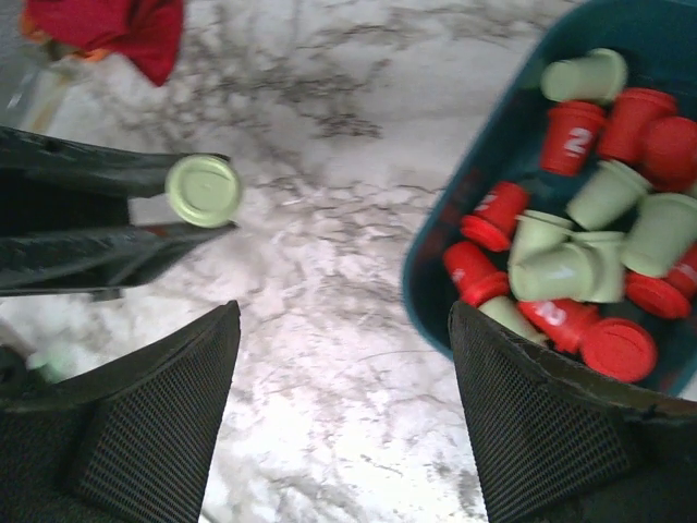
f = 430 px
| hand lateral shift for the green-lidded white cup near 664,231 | right by 182 millimeters |
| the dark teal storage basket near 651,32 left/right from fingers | right by 190 millimeters |
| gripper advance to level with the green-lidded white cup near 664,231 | 85 millimeters |
